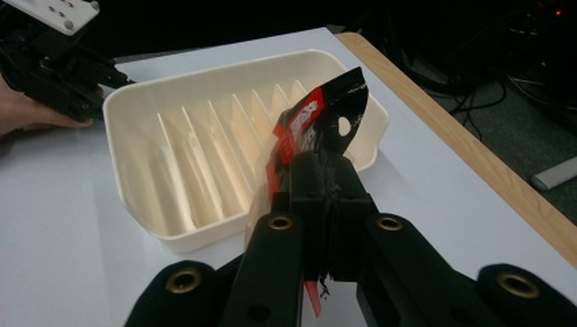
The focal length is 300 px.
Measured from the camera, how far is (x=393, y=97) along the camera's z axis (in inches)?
17.54

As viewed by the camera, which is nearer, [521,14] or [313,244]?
[313,244]

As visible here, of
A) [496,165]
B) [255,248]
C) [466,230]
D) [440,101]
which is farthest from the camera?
[440,101]

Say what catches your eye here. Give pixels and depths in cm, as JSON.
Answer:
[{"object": "tray", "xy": [204, 149], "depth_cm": 34.1}]

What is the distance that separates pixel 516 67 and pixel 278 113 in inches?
71.65

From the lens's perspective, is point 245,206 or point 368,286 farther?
point 245,206

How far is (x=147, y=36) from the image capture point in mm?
1170

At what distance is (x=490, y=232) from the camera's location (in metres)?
0.319

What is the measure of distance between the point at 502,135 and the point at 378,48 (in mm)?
719

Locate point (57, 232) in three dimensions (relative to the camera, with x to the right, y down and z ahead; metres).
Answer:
(-0.214, 0.064, 0.273)

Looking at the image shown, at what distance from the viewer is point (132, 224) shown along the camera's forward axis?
0.936ft

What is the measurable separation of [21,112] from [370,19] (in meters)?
1.466

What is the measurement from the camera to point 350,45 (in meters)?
0.553

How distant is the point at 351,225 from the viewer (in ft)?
0.261

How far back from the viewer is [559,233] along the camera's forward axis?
1.144ft

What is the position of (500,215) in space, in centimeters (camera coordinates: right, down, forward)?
(24.1, 6.0, 33.4)

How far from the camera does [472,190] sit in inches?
13.88

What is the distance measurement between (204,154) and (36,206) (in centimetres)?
16.7
